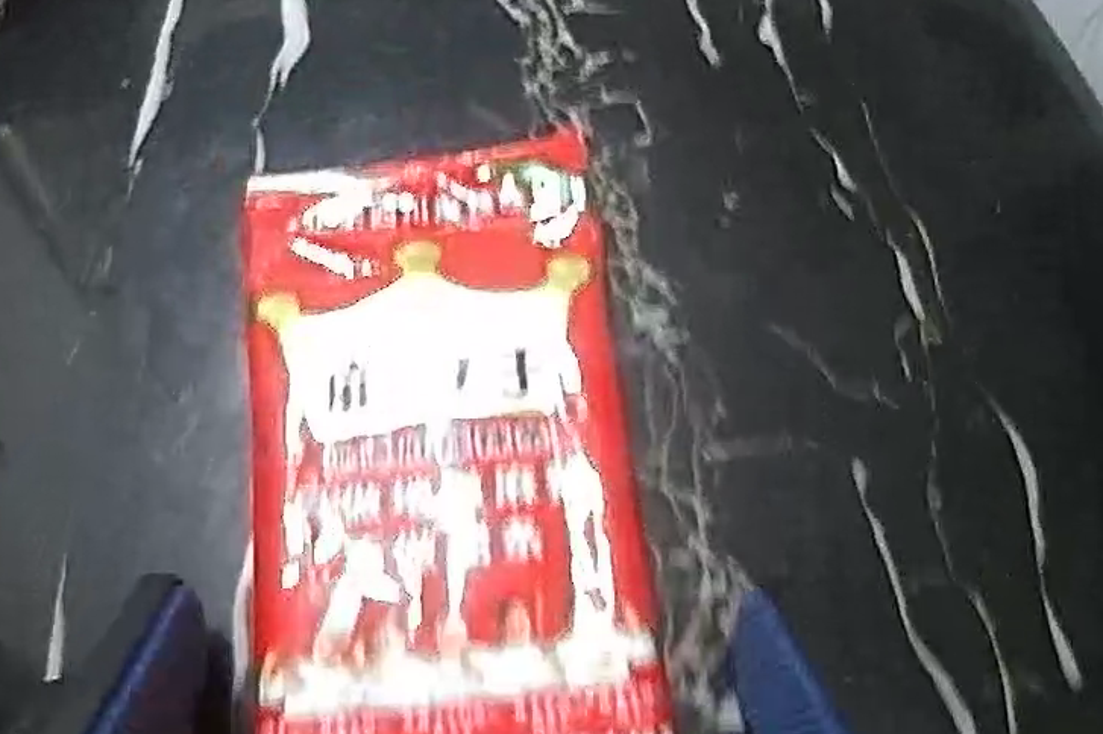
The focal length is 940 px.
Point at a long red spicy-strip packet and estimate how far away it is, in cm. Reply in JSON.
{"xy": [461, 561], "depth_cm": 11.8}
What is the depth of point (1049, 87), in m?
0.179
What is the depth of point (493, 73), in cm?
18.1
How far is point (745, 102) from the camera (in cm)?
17.5
